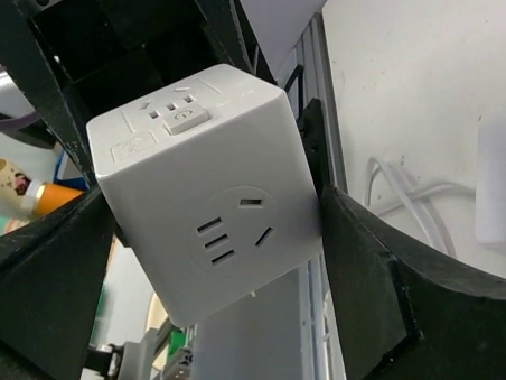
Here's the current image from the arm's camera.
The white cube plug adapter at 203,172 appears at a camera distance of 4.9 inches.
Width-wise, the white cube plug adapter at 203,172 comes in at 2.3 inches.
